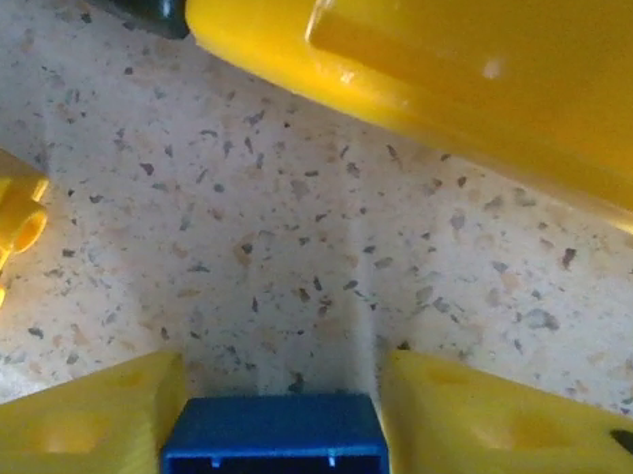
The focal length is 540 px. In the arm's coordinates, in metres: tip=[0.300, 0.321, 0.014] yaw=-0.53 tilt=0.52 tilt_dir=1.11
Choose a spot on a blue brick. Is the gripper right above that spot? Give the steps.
Blue brick: at (272, 448)
Going straight down, the gripper lands at: (282, 379)
Offset right in the picture ≈ -0.001 m
Offset up in the picture ≈ -0.005 m
Picture right, in the arm's axes = (cos(yaw), sin(yaw)) = (cos(-0.53), sin(-0.53)) = (0.863, -0.506)
Picture up, in the arm's axes = (-sin(yaw), cos(yaw)) = (0.506, 0.863)
Move = offset right · picture right + offset up · picture up = -0.001 · (0.863, -0.506) + (-0.005) · (0.506, 0.863) = (-0.003, -0.004) m
Goal = tip + move = (0.300, 0.321) + (-0.003, -0.004) = (0.297, 0.317) m
Distance to move = √((-0.003)² + (-0.004)²) = 0.005 m
Lined up (within 0.02 m)? 0.005 < 0.02, so yes
